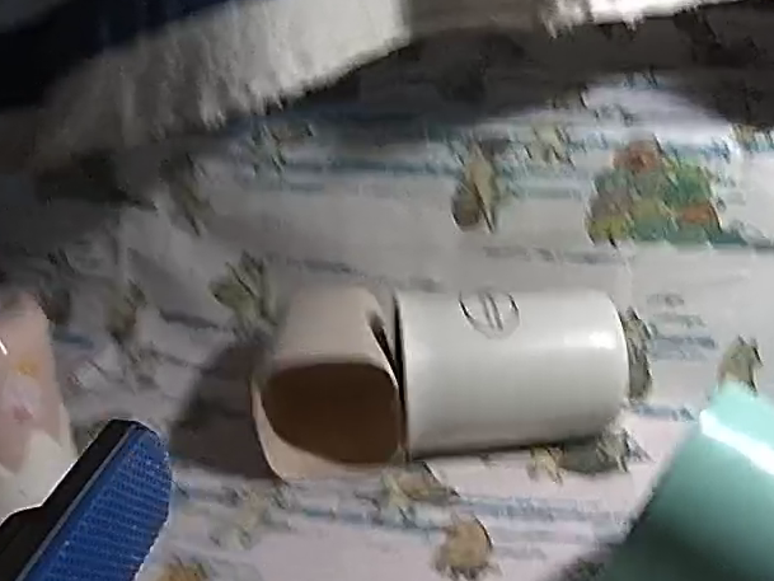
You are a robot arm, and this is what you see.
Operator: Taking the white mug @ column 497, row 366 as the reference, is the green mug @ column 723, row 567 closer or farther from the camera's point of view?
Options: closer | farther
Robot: closer
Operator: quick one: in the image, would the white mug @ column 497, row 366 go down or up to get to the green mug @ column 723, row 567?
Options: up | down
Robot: down
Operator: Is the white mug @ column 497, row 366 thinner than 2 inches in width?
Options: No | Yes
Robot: No
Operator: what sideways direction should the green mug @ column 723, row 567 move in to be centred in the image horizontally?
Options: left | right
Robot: left
